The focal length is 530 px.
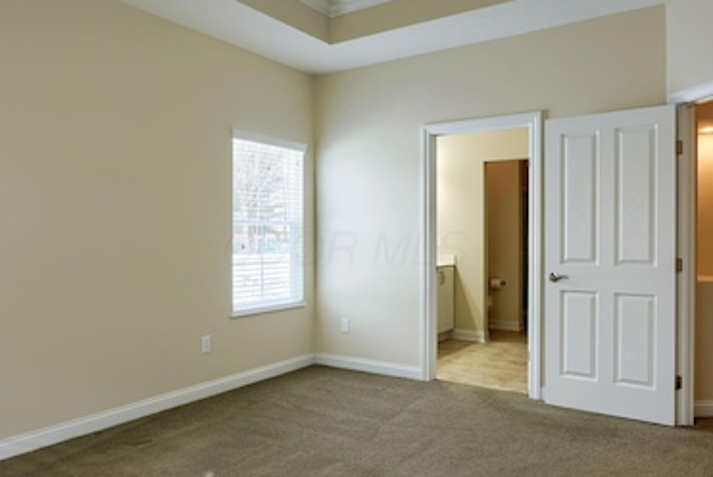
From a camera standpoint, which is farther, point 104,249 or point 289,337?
point 289,337

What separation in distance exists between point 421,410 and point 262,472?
4.68ft

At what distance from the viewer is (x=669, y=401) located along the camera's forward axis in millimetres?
3527

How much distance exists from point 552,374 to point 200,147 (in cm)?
317

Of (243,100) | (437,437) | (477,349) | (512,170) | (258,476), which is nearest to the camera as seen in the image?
(258,476)

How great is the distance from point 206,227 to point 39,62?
1581 mm

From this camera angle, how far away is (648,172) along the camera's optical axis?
3582mm

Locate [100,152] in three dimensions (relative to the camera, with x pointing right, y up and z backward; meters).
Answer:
(-1.65, 0.55, -3.39)

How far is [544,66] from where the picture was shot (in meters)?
4.06

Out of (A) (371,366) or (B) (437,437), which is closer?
(B) (437,437)

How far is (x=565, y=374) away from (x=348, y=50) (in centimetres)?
307

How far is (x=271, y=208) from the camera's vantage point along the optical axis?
4800 millimetres

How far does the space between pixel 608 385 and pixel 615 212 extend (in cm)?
121

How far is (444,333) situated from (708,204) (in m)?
3.18

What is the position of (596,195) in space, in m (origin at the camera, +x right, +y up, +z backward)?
(1.68, 0.30, -3.77)

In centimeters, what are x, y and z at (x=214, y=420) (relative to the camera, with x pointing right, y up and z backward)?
(-98, -125, -360)

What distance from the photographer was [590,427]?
3.50m

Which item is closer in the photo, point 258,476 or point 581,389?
point 258,476

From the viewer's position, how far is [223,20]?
3.83m

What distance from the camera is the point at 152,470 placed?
111 inches

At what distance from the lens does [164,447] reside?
3.12 metres

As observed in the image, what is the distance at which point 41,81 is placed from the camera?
309cm

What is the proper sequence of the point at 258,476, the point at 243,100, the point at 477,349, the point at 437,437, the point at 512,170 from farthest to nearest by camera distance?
1. the point at 512,170
2. the point at 477,349
3. the point at 243,100
4. the point at 437,437
5. the point at 258,476
